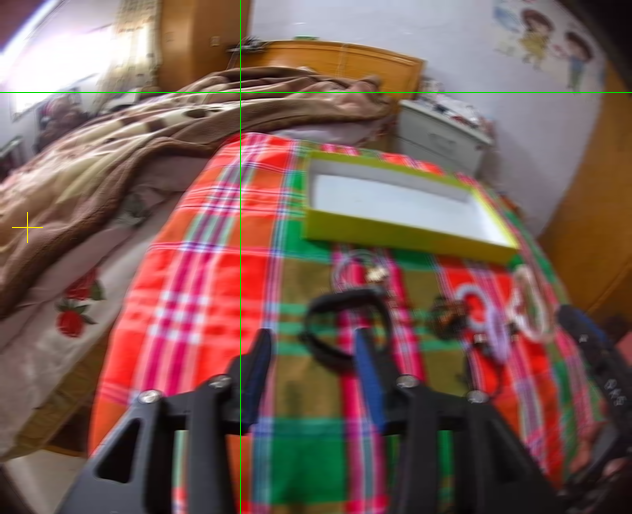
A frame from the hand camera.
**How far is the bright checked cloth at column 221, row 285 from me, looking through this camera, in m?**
0.178 metres, roughly.

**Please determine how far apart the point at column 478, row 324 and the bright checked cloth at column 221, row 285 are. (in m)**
That's roughly 0.223 metres.

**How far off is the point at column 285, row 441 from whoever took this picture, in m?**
0.114 metres.

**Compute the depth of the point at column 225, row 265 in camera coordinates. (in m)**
It's about 0.191 metres away.

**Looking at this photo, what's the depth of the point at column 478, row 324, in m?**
0.178 metres or so.

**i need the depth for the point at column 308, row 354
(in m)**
The camera is 0.155 metres from the point at column 308, row 354.

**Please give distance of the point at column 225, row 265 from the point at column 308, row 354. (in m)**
About 0.098 metres, straight-line.

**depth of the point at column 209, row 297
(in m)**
The depth is 0.170 metres.

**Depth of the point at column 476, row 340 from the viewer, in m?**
The depth is 0.167 metres.

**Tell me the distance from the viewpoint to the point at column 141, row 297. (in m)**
Its depth is about 0.160 metres.

